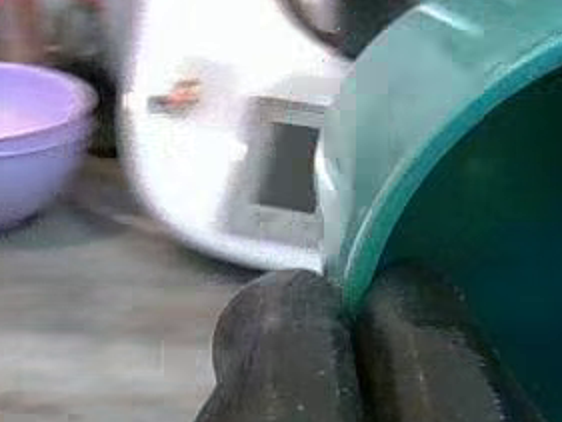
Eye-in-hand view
Range to the surface at 341,305?
8.5 cm
What's the z-distance of the surface at 189,305 from the camera?
43.4 cm
Need depth of the surface at 41,135 from the camera.
45.1 cm
Check the photo: how much farther is the surface at 377,59 than the surface at 299,313?
4.5 cm
